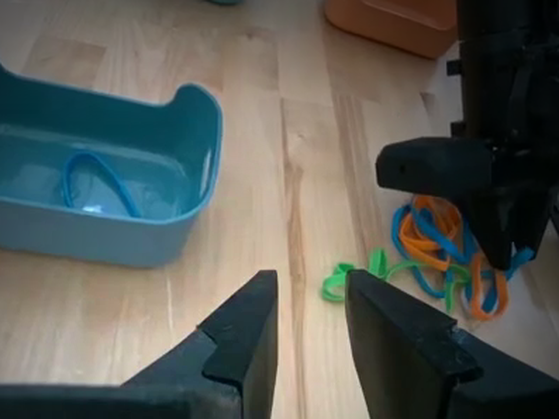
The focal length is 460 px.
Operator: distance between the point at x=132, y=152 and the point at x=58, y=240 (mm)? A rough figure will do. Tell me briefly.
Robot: ~90 mm
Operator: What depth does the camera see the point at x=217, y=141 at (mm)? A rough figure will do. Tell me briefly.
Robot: Looks like 239 mm.
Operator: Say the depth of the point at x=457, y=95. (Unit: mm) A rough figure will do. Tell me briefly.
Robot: Close to 456 mm.
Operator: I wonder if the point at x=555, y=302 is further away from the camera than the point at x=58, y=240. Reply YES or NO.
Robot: YES
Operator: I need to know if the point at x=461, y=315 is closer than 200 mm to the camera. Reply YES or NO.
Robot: NO
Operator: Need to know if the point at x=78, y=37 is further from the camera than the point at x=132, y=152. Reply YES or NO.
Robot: YES
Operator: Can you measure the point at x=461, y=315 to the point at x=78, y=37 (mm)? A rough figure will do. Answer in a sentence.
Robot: It's about 343 mm.
